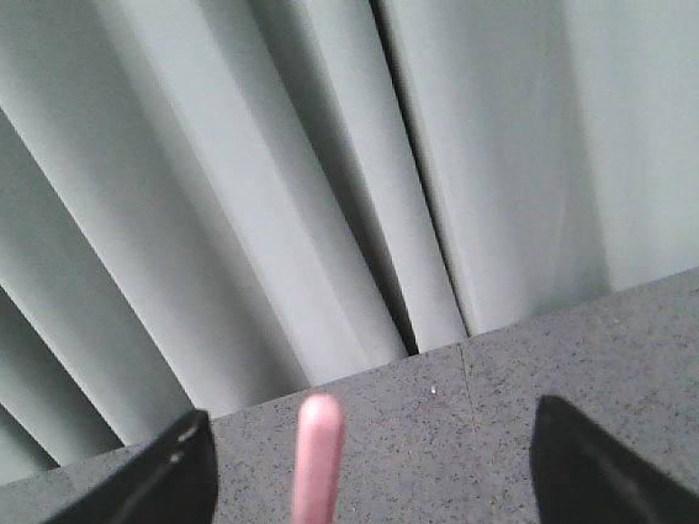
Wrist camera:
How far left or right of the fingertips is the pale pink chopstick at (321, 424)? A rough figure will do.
1 centimeter left

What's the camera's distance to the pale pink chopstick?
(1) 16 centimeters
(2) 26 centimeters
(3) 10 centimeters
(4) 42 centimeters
(3)

